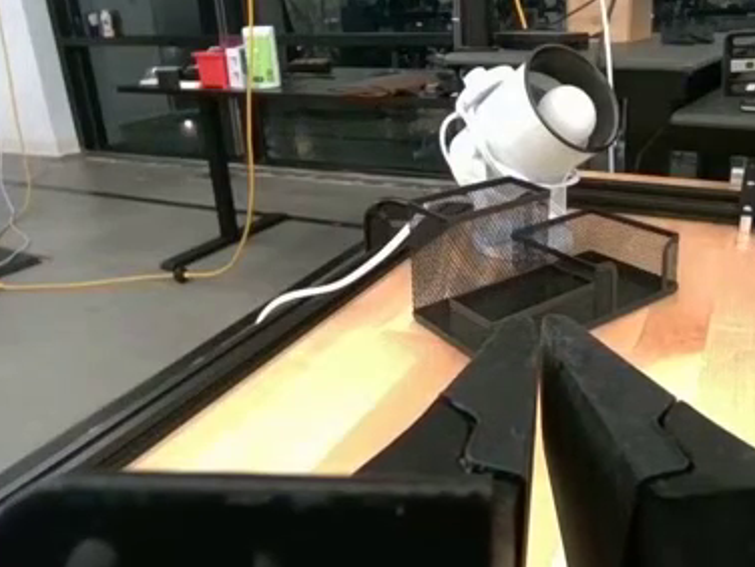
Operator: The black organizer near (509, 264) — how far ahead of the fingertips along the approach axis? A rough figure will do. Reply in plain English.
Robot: The along-axis distance from the fingertips to the black organizer works out to 410mm.
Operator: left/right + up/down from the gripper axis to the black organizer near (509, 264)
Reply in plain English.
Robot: To line the gripper up with the black organizer near (509, 264) in its own frame, it should move 15mm to the right and 157mm down.
